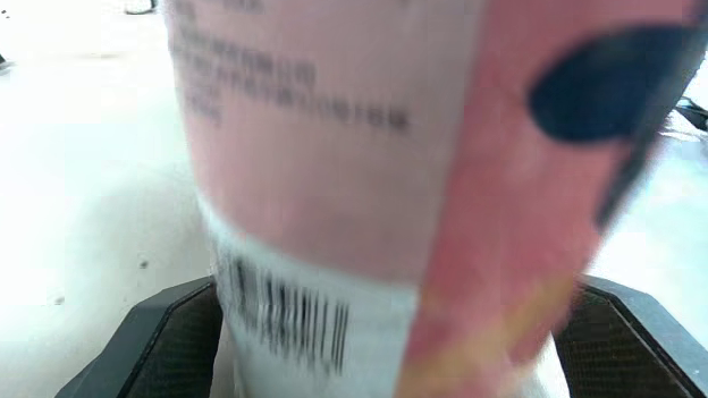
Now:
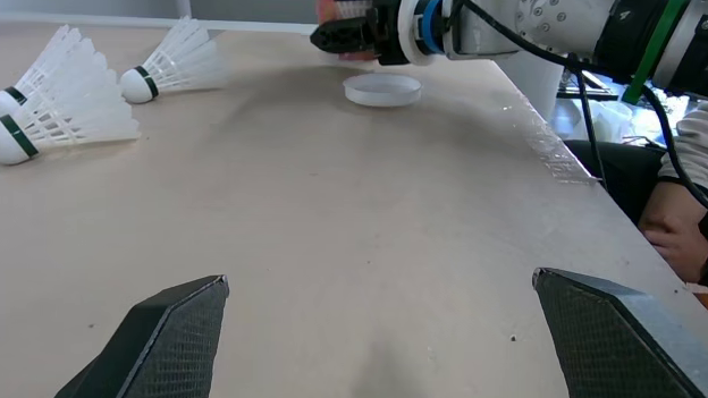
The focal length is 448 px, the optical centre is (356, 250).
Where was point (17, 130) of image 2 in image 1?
out of view
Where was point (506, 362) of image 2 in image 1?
hidden
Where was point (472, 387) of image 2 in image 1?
out of view
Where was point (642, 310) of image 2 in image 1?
on the gripper
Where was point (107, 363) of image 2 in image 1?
on the gripper
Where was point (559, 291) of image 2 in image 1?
on the gripper
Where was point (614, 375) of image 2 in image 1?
on the gripper
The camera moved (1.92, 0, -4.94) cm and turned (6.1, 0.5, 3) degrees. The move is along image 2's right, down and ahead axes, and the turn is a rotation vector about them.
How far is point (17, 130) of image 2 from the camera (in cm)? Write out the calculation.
Match in image 1: out of view, so can't triangulate
Estimated depth ~ 25.1 cm
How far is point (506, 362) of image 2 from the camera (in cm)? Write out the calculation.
Match in image 1: hidden, so can't triangulate
Estimated depth ~ 15.7 cm
